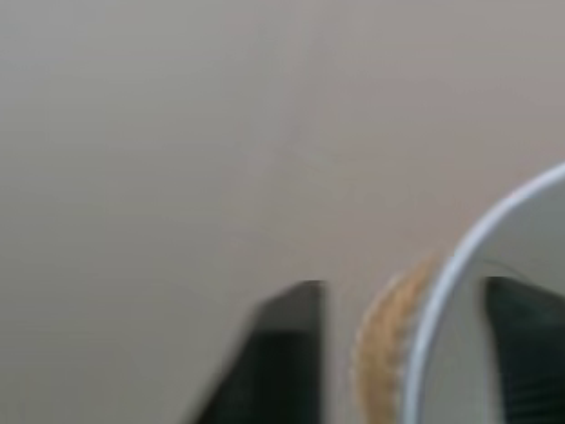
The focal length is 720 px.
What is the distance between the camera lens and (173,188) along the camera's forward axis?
0.170 m

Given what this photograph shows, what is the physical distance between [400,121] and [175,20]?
0.195 ft

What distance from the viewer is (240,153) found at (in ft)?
0.566

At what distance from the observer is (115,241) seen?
0.550 ft

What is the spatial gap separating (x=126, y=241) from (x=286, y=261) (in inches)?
1.46

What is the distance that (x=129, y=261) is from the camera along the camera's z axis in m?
0.167

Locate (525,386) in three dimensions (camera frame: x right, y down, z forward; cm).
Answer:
(2.7, 2.0, 7.8)

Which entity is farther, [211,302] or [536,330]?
[211,302]

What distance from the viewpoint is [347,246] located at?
0.564ft

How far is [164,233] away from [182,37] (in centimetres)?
4.7

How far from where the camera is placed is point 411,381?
0.319ft

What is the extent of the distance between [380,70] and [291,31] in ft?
0.078

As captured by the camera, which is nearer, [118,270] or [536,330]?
[536,330]

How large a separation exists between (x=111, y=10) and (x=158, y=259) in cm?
6.0

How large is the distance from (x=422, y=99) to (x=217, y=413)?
123 millimetres

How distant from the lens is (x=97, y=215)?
0.168 meters

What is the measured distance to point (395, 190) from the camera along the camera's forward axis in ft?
0.573

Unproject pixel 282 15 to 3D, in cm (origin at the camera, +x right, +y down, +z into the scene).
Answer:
(0.0, -4.8, 17.7)

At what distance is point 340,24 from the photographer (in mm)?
179

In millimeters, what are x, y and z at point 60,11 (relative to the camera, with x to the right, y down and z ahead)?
(-52, -47, 173)

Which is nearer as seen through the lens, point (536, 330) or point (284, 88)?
point (536, 330)
